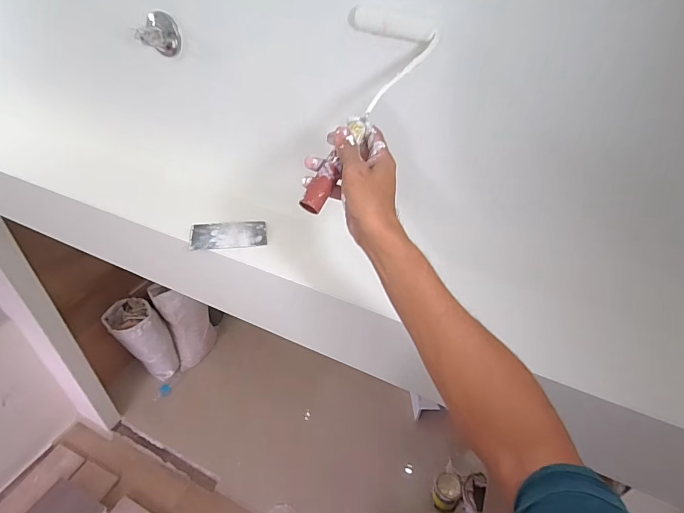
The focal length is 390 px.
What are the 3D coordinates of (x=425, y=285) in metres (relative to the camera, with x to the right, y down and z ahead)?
(0.081, 0.028, 0.372)

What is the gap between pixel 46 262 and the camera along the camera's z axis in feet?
7.137

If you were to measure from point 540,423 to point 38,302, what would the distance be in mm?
2702

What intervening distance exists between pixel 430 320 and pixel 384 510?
253.3 cm

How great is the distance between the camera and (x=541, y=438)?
31.7 centimetres

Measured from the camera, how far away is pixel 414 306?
0.381 m

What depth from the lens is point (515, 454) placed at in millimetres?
325

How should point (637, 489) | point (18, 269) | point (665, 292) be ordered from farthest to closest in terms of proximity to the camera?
1. point (18, 269)
2. point (637, 489)
3. point (665, 292)

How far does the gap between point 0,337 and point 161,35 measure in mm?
2406

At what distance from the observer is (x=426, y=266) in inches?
15.02

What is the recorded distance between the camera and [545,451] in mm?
312

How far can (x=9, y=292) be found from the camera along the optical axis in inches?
83.20

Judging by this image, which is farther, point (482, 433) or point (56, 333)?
point (56, 333)

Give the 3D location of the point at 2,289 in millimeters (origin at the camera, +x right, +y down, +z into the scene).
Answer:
(-1870, 183, 2092)

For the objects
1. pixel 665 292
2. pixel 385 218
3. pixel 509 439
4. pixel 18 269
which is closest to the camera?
pixel 509 439

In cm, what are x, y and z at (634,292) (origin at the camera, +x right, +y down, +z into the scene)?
(54.2, 6.6, 72.1)

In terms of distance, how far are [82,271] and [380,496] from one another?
238.3cm

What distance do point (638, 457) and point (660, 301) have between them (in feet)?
1.095

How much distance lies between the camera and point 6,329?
2211mm

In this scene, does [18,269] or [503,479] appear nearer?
[503,479]

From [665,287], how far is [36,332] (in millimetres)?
2909

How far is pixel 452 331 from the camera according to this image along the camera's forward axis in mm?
359

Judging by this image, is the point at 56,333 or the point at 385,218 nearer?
the point at 385,218
